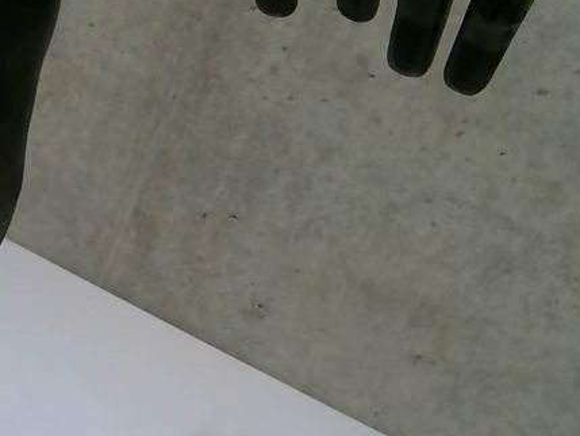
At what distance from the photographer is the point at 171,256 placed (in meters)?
0.689

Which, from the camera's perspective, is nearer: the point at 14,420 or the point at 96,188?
the point at 14,420

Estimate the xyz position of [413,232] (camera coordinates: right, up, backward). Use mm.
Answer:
(144, -16, -639)

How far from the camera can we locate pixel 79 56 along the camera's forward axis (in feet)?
2.209

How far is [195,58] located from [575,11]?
430mm

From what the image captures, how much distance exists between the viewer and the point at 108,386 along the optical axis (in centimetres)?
51.2

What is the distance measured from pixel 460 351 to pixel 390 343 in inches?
3.22

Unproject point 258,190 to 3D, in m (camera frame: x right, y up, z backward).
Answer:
(-0.039, 0.035, -0.661)

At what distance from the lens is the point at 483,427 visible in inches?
25.88

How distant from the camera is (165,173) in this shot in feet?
2.219

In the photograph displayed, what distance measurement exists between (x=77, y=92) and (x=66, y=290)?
25.8 cm

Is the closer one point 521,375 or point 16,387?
point 16,387

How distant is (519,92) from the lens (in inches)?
23.73

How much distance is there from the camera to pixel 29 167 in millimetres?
703

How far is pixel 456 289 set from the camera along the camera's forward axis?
0.641m

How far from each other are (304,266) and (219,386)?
17.5 centimetres

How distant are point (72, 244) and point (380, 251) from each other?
409mm

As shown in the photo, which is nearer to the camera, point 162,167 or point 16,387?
point 16,387

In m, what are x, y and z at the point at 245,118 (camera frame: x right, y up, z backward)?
(-0.055, 0.122, -0.652)

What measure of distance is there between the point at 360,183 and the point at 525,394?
1.030 feet

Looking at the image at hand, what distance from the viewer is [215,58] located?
0.648 metres
